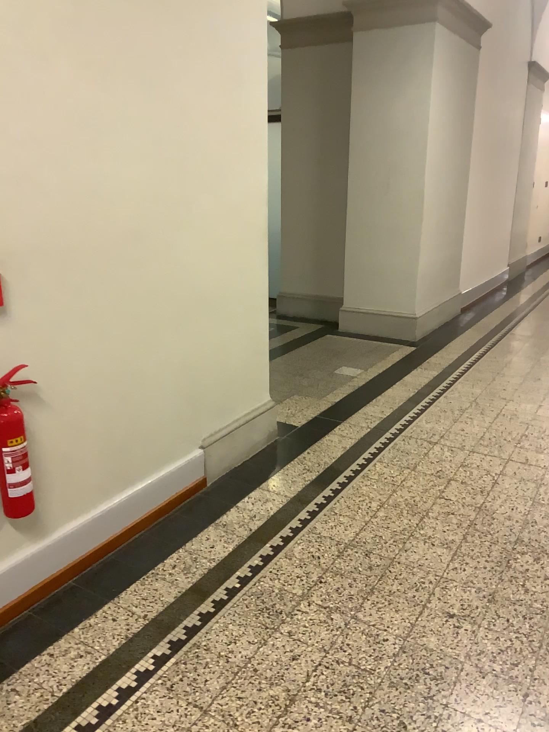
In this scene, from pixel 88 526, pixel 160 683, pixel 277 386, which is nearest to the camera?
pixel 160 683

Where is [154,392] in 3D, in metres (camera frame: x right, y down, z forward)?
(-0.54, 0.15, 2.75)

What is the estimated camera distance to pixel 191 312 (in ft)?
9.51

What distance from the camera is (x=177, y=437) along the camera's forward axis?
2941 mm

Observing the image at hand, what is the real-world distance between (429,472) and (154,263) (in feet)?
5.91

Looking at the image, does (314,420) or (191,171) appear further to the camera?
(314,420)

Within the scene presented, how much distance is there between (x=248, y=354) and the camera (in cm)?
344

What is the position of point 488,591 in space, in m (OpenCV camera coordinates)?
(0.82, 0.89, 2.31)

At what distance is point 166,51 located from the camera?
2.47 meters

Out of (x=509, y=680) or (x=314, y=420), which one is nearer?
(x=509, y=680)

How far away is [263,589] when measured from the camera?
2.35m

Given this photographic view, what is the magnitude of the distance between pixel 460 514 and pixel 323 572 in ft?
2.58

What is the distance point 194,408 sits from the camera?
3.04 meters

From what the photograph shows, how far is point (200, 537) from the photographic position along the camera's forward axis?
2.67 meters

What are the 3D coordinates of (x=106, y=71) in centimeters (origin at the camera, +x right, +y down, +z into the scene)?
(-62, -105, 223)

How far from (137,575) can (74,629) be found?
34 cm

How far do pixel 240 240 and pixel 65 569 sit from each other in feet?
5.82

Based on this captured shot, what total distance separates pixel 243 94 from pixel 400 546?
2.26 metres

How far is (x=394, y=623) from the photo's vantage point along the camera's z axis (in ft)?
7.07

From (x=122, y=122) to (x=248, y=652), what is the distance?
1.98 m

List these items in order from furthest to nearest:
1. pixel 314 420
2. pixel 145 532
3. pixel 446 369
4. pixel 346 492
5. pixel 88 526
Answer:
1. pixel 446 369
2. pixel 314 420
3. pixel 346 492
4. pixel 145 532
5. pixel 88 526

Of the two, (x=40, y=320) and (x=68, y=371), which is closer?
(x=40, y=320)

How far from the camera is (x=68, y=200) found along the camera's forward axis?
7.17 ft
